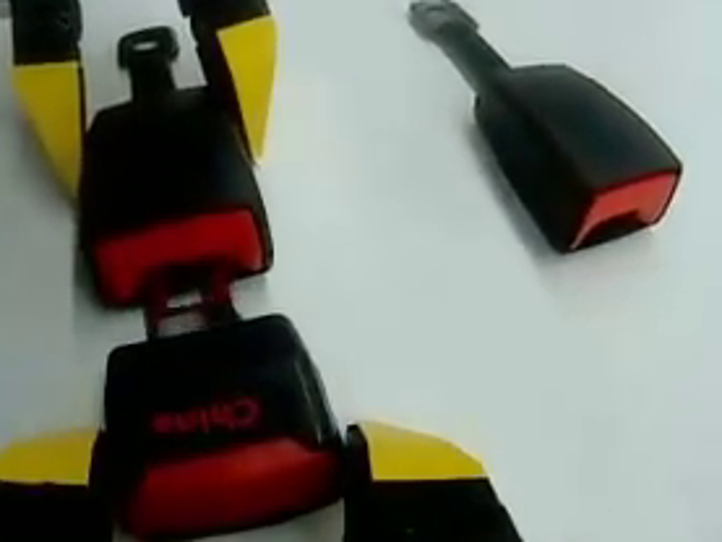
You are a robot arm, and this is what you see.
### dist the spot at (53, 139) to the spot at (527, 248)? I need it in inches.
6.2 inches

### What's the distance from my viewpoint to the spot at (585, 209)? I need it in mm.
160 millimetres

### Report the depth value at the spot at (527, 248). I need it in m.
0.178 metres

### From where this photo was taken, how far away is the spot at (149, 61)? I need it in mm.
199 millimetres

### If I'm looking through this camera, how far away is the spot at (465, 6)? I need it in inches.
10.8 inches

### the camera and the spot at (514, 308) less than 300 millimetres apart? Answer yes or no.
yes

